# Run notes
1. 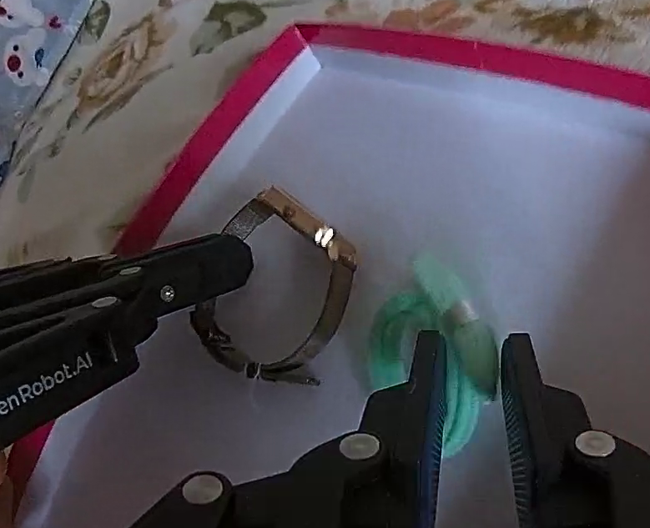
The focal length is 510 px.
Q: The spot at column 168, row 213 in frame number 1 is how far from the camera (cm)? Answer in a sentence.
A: It's about 21.4 cm away.
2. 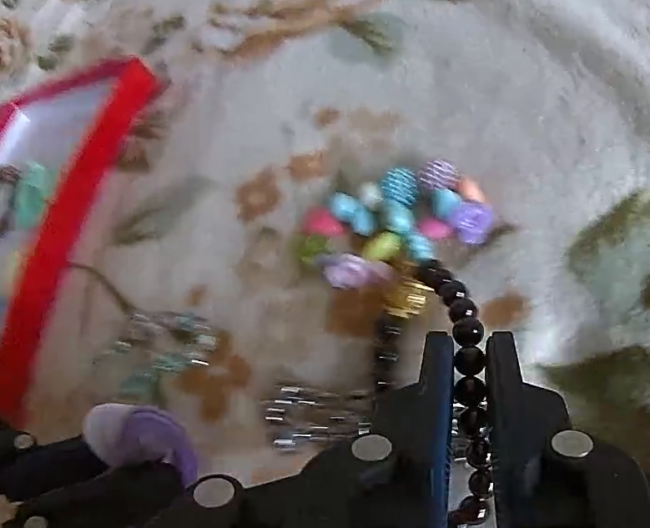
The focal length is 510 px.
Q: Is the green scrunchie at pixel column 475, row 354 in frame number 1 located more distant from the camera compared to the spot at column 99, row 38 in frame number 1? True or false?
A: False.
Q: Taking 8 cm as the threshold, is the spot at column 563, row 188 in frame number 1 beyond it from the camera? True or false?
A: True.
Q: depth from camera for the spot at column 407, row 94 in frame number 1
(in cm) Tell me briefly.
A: Roughly 19.5 cm from the viewpoint.
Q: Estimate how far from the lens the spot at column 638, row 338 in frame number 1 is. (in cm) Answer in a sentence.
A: It's roughly 11.4 cm from the lens.
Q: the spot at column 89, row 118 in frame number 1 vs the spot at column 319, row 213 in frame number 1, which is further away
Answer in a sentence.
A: The spot at column 89, row 118 in frame number 1 is farther.
